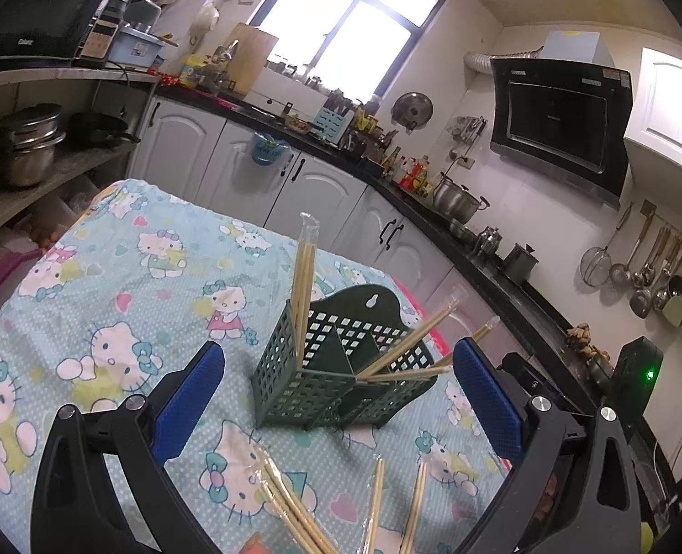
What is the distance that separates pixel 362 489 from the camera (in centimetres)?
24.3

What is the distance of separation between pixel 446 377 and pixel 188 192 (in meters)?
1.41

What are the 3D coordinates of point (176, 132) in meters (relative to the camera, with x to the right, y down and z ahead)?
(-0.796, -0.697, 1.065)

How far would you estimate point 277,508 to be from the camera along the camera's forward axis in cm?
18.6

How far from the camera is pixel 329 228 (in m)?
1.58

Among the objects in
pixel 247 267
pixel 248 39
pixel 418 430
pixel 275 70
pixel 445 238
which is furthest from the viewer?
pixel 275 70

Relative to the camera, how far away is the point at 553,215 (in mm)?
1029

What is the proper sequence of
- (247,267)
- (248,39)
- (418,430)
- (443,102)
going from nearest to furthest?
(418,430) → (247,267) → (248,39) → (443,102)

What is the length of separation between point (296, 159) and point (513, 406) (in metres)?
1.42

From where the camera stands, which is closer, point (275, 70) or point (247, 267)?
point (247, 267)

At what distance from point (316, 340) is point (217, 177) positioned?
126.7 centimetres

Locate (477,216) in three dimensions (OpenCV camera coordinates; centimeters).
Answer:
(78.4, -34.3, 146.0)

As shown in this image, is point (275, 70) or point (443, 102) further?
point (443, 102)

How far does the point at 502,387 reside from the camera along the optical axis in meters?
0.08

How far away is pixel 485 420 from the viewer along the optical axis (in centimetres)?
8.1

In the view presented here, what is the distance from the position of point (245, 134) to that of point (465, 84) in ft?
5.85

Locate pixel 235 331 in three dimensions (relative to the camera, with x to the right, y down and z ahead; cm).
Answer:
(-13.8, 7.2, 34.8)

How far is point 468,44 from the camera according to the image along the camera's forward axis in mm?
1524

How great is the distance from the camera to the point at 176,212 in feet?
1.59

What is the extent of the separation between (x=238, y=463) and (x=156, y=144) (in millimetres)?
1443

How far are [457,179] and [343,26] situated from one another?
1.40 metres

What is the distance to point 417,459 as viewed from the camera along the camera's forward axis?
12.29 inches

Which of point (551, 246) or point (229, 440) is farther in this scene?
point (551, 246)
